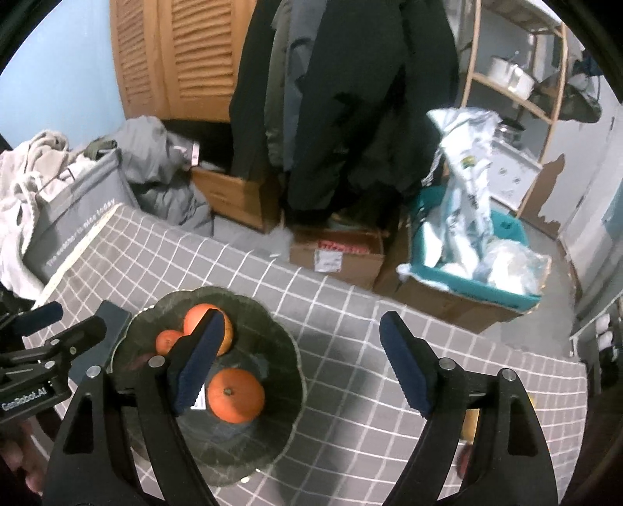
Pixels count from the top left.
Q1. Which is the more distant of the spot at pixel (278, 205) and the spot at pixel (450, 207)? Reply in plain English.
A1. Between the spot at pixel (278, 205) and the spot at pixel (450, 207), the object deeper in the scene is the spot at pixel (278, 205).

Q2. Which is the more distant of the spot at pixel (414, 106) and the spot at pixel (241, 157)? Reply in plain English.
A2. Between the spot at pixel (414, 106) and the spot at pixel (241, 157), the object deeper in the scene is the spot at pixel (241, 157).

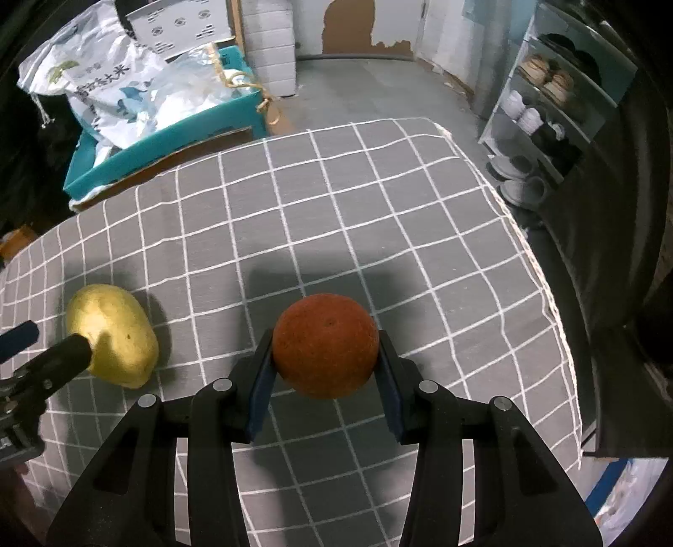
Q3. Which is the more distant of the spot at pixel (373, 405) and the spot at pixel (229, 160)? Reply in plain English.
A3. Between the spot at pixel (373, 405) and the spot at pixel (229, 160), the object deeper in the scene is the spot at pixel (229, 160).

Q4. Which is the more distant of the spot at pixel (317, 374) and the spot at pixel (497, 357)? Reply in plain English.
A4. Between the spot at pixel (317, 374) and the spot at pixel (497, 357), the object deeper in the scene is the spot at pixel (497, 357).

